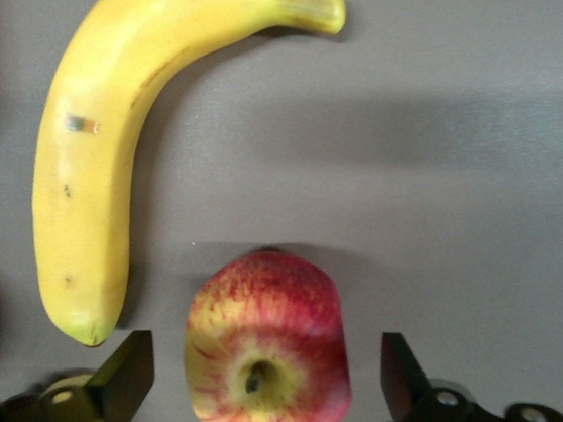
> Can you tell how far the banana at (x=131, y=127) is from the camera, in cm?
15.8cm
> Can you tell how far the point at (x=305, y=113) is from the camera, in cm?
17.9cm
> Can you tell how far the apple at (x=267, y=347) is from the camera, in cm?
13.6cm
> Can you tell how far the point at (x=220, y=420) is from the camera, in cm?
14.2cm
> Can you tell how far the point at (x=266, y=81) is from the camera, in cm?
17.8cm
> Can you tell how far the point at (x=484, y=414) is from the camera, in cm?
10.5cm
